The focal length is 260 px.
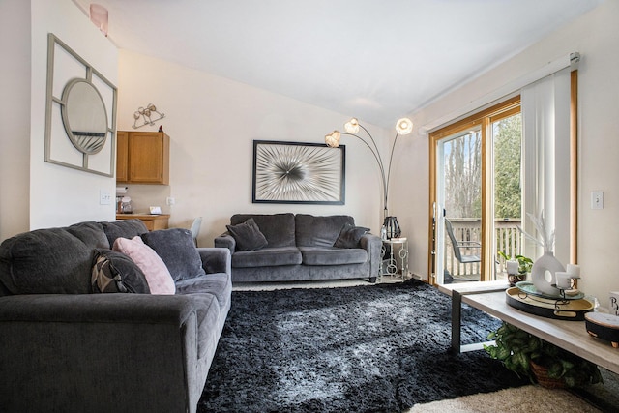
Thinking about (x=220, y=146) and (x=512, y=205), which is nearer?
(x=512, y=205)

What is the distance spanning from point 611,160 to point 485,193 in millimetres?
1083

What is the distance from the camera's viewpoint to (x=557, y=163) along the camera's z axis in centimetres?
190

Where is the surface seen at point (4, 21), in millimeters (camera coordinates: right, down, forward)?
(-1798, -1089, 1549)

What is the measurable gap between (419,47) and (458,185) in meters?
1.62

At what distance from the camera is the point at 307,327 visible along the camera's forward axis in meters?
2.08

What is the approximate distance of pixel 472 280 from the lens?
11.2ft

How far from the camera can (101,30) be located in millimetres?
2256

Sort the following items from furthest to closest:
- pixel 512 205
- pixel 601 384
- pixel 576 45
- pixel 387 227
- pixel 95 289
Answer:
pixel 387 227, pixel 512 205, pixel 576 45, pixel 601 384, pixel 95 289

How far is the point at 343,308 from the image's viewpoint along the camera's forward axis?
2504 mm

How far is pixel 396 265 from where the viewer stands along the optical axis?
13.1 ft

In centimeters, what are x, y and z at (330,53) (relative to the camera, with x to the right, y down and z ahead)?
(23, -165, 285)

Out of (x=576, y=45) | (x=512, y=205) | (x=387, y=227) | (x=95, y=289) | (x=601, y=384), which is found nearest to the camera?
(x=95, y=289)

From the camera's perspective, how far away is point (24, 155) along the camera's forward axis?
157 centimetres

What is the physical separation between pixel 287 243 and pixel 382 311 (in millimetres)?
1796

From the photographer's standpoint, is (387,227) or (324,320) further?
(387,227)

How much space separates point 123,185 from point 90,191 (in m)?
2.08

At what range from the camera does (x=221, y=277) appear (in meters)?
2.04

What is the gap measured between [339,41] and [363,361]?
276 cm

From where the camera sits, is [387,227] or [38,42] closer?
[38,42]

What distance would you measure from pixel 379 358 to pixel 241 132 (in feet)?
11.9

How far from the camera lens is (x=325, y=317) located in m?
2.28

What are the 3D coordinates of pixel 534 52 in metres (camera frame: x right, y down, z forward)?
(1.81, -1.24, 2.11)
